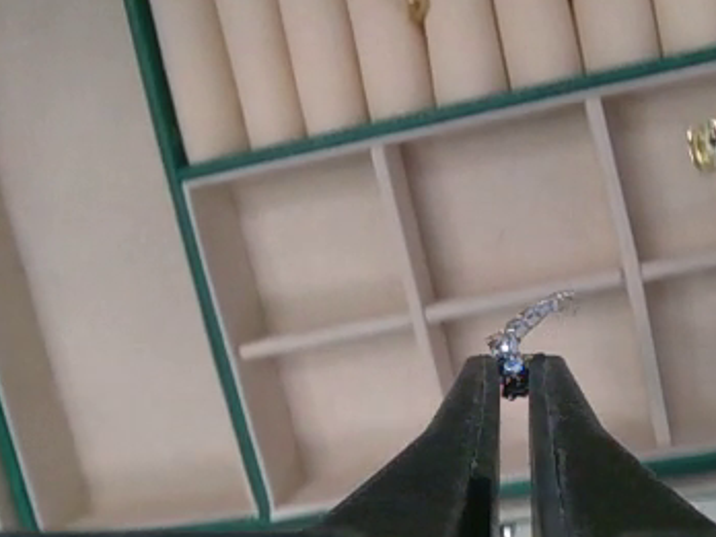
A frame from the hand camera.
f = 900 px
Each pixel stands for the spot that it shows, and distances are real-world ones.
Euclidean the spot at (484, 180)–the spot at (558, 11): 4.2 cm
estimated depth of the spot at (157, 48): 21.6 cm
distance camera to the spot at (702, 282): 19.2 cm
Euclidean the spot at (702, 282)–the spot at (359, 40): 9.4 cm
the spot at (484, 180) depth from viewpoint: 20.6 cm
